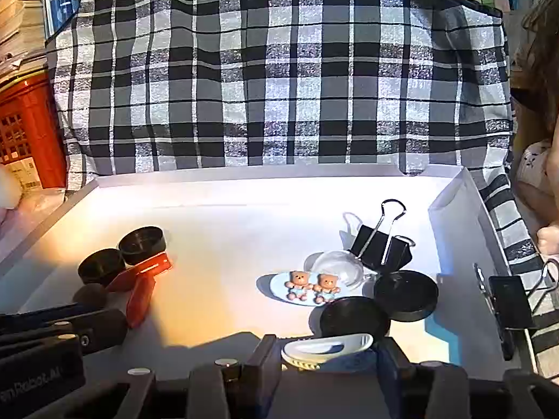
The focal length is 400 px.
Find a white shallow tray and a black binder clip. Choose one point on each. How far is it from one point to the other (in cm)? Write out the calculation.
White shallow tray: pixel (235, 228), depth ~ 27.3 cm
Black binder clip: pixel (382, 252), depth ~ 22.7 cm
Gap across the image ~ 9.6 cm
Depth gap = 27.3 - 22.7 = 4.6 cm
Total distance = sqrt(gap across the image**2 + depth gap**2) = sqrt(9.6**2 + 4.6**2) = 10.6 cm
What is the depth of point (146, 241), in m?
0.260
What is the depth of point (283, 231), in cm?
26.6
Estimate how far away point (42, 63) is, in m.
0.324
